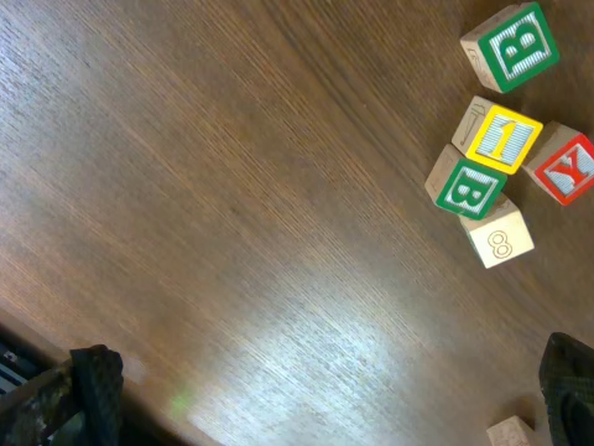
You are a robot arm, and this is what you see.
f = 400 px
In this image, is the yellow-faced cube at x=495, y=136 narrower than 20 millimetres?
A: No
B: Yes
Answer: A
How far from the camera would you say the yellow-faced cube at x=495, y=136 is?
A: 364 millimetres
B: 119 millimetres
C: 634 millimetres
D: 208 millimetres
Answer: D
